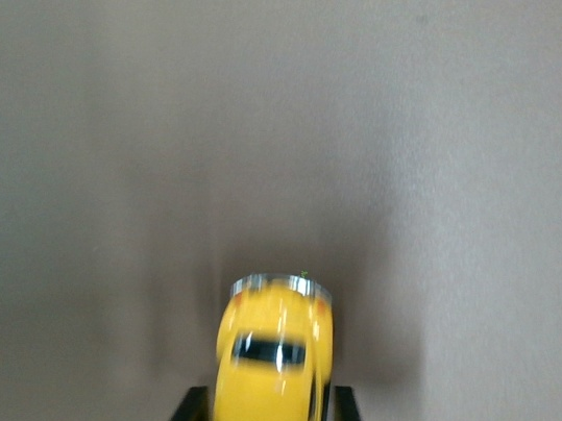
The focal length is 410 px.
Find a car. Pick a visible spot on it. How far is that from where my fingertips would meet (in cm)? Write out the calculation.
Where the fingertips would meet: at (269, 407), depth ≈ 16.4 cm
Car: at (274, 346), depth ≈ 12.9 cm
Forward = object depth − fingertip depth = 12.9 − 16.4 = -3.5 cm
Right of the fingertips ≈ 0.4 cm
Down from the fingertips ≈ -3.3 cm
Distance = √(forward² + right² + down²) = √((-3.5)² + 0.4² + (-3.3)²) = 4.8 cm
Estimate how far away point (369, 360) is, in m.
0.17
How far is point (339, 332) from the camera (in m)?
0.17
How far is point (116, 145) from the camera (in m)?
0.17
